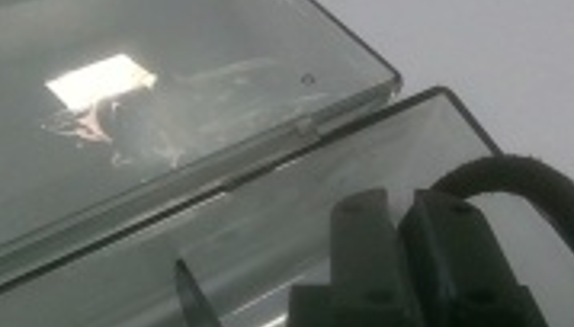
1. Compare the depth of pixel <437, 126> and pixel <508, 75>. Which is farther?
A: pixel <508, 75> B: pixel <437, 126>
A
2. Depth estimate for pixel <572, 104>, please.
A: 74.7 cm B: 38.9 cm C: 20.2 cm D: 143.4 cm
C
3. Of pixel <463, 293> and pixel <412, 49>, which is a longer way from the camera?
A: pixel <412, 49> B: pixel <463, 293>
A
4. Pixel <168, 110> is how far from the camera?
A: 4.6 cm B: 9.2 cm C: 2.4 cm D: 18.1 cm
D
5. For this image, is pixel <56, 20> less than 44 cm away from the camera?
A: No B: Yes
B
6. How far is pixel <508, 75> from pixel <463, 293>?
A: 50.4 cm B: 26.6 cm C: 14.0 cm D: 7.4 cm
C
